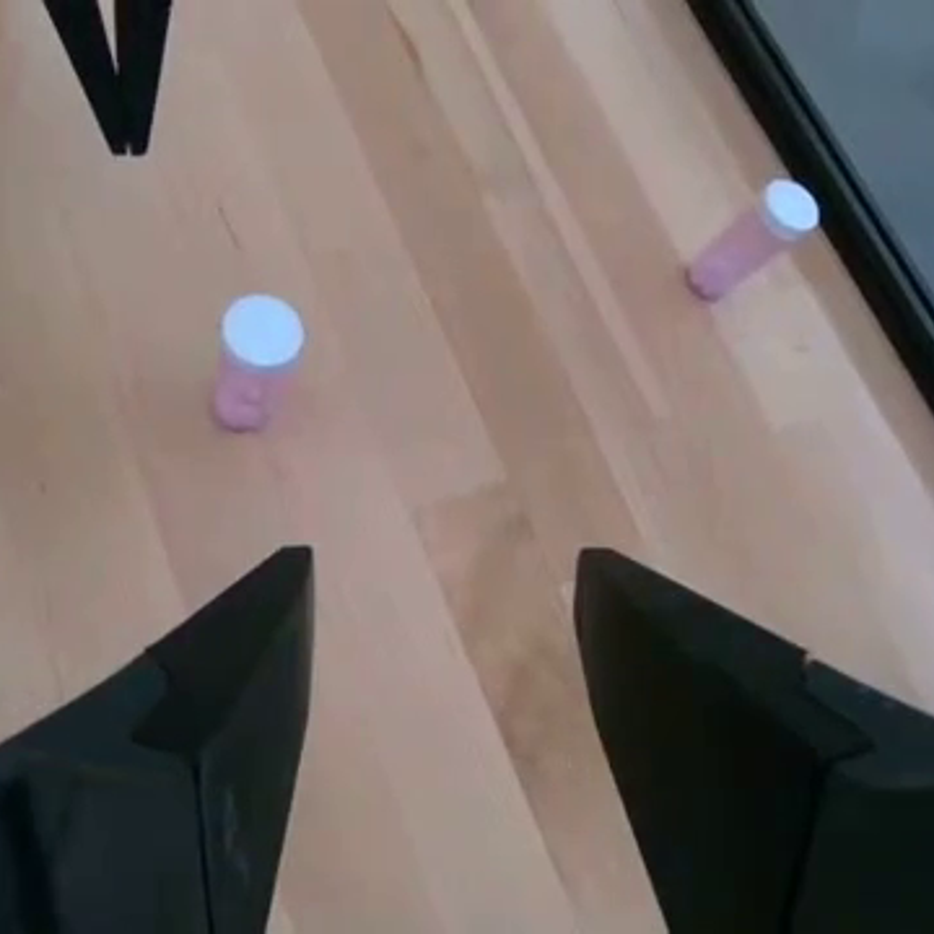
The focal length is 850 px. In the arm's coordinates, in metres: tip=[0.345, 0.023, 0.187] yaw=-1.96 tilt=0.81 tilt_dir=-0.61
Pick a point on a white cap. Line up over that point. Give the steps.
White cap: pixel (260, 323)
Where the gripper would land: (254, 752)
Offset right in the image: about -0.012 m
Offset up in the image: about 0.127 m
Image right, in the arm's axes = (cos(yaw), sin(yaw)) = (cos(-1.96), sin(-1.96)) = (-0.379, -0.925)
Image up, in the arm's axes = (-sin(yaw), cos(yaw)) = (0.925, -0.379)
Move = offset right * image right + offset up * image up = -0.012 * (-0.379, -0.925) + 0.127 * (0.925, -0.379) = (0.122, -0.037) m
Goal = tip + move = (0.345, 0.023) + (0.122, -0.037) = (0.467, -0.014) m
Length of the move = sqrt(0.122^2 + (-0.037)^2) = 0.127 m
Lined up already (within 0.02 m)? 0.127 >= 0.02, so no
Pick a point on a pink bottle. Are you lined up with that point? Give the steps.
Pink bottle: pixel (784, 219)
Where the gripper would land: (254, 752)
Offset right in the image: about 0.207 m
Offset up in the image: about 0.212 m
Image right, in the arm's axes = (cos(yaw), sin(yaw)) = (cos(-1.96), sin(-1.96)) = (-0.379, -0.925)
Image up, in the arm's axes = (-sin(yaw), cos(yaw)) = (0.925, -0.379)
Move = offset right * image right + offset up * image up = 0.207 * (-0.379, -0.925) + 0.212 * (0.925, -0.379) = (0.118, -0.272) m
Goal = tip + move = (0.345, 0.023) + (0.118, -0.272) = (0.463, -0.249) m
Length of the move = sqrt(0.118^2 + (-0.272)^2) = 0.296 m
Lined up (within 0.02 m)? 0.296 >= 0.02, so no
